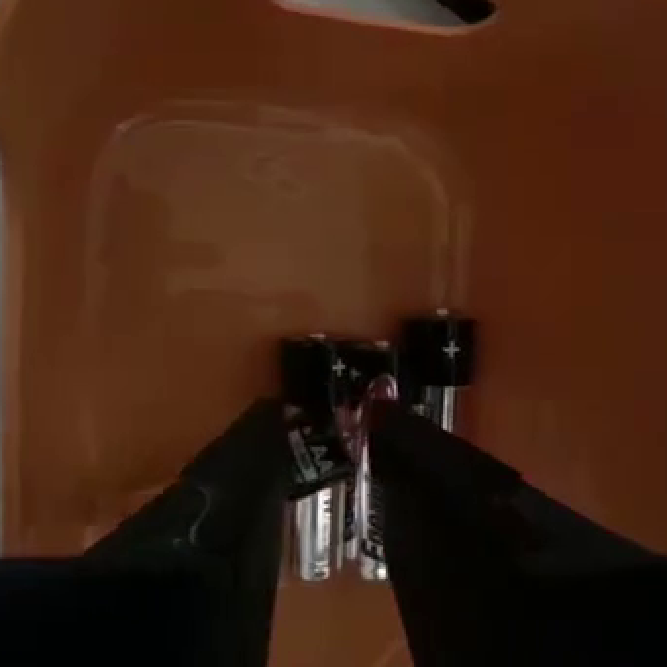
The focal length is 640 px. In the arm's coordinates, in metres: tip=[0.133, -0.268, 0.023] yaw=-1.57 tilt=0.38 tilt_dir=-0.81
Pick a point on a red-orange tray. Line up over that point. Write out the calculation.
Red-orange tray: at (138, 273)
Where the gripper would land: (304, 411)
Gap right in the image ≈ -0.029 m
Gap up in the image ≈ 0.025 m
Image right, in the arm's axes = (cos(yaw), sin(yaw)) = (cos(-1.57), sin(-1.57)) = (0.001, -1.000)
Image up, in the arm's axes = (-sin(yaw), cos(yaw)) = (1.000, 0.001)
Move = gap right * image right + gap up * image up = -0.029 * (0.001, -1.000) + 0.025 * (1.000, 0.001) = (0.025, 0.029) m
New position = tip + move = (0.133, -0.268) + (0.025, 0.029) = (0.158, -0.239) m
Length of the move = sqrt(0.025^2 + 0.029^2) = 0.038 m
Already lined up (within 0.02 m)? 0.038 >= 0.02, so no
